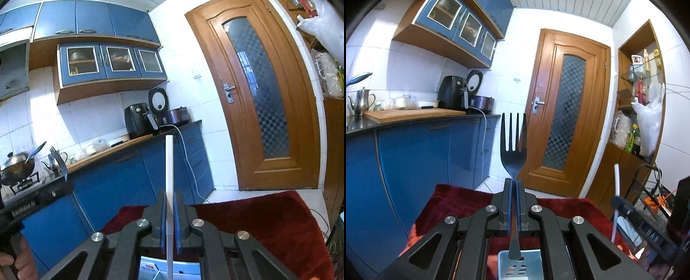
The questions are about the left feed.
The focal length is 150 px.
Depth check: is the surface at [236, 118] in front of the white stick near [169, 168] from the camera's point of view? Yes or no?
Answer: no
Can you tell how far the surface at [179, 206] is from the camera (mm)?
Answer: roughly 89 millimetres
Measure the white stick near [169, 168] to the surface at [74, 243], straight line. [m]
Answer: roughly 0.776 metres
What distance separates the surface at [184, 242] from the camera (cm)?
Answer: roughly 5.9 centimetres
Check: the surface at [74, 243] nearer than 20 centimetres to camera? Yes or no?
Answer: no
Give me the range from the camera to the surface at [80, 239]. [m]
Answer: roughly 0.519 metres
